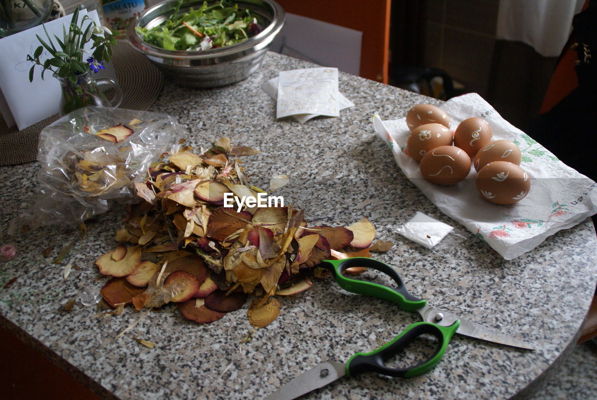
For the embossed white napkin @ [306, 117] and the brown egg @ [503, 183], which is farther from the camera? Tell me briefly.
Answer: That would be the embossed white napkin.
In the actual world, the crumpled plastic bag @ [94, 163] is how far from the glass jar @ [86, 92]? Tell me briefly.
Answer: About 0.144 meters, straight-line.
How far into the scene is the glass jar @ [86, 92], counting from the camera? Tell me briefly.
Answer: Around 0.769 meters.
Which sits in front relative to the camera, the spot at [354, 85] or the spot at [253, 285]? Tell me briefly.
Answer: Closer: the spot at [253, 285]
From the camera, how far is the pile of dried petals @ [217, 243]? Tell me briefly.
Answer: About 0.613 meters from the camera.
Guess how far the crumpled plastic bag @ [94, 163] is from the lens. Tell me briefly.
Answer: The camera is 0.673 meters from the crumpled plastic bag @ [94, 163].
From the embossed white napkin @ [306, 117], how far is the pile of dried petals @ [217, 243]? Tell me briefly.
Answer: Around 0.265 meters, point to point.
